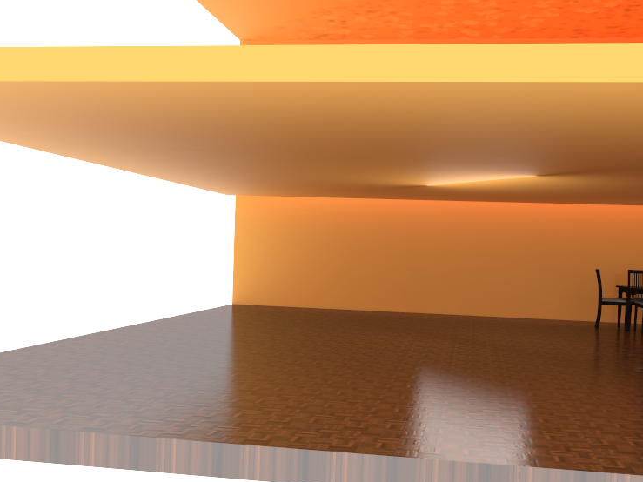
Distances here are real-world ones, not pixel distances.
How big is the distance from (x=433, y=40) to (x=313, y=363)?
710 cm

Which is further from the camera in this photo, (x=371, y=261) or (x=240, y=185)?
(x=371, y=261)

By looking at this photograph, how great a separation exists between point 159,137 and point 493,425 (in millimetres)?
3164

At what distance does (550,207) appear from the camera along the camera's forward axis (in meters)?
11.5

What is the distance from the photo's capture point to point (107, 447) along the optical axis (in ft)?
12.4

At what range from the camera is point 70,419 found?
4.06 meters

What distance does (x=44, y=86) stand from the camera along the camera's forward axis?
400 centimetres

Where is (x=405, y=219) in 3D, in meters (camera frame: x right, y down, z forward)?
(1.30, -0.33, 11.90)

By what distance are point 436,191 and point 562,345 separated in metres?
2.67

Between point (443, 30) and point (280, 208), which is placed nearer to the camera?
point (443, 30)

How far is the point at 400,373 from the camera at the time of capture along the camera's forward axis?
19.4 ft

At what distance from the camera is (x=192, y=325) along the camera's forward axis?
8927mm

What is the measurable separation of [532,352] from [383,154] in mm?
2675

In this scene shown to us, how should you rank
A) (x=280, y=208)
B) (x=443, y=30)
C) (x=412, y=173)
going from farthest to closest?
(x=280, y=208)
(x=443, y=30)
(x=412, y=173)

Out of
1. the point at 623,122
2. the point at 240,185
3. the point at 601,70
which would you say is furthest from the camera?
the point at 240,185

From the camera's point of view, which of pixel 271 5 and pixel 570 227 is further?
pixel 570 227

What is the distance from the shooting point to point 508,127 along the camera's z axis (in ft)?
15.3

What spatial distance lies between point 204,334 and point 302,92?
15.4 ft

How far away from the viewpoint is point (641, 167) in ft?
20.9

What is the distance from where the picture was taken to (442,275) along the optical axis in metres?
11.8

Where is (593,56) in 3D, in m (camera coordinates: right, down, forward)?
(1.19, -0.80, 3.36)

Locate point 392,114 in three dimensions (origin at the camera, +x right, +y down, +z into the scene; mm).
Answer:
(403, -712, 4373)

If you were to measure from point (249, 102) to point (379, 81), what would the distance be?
36.1 inches
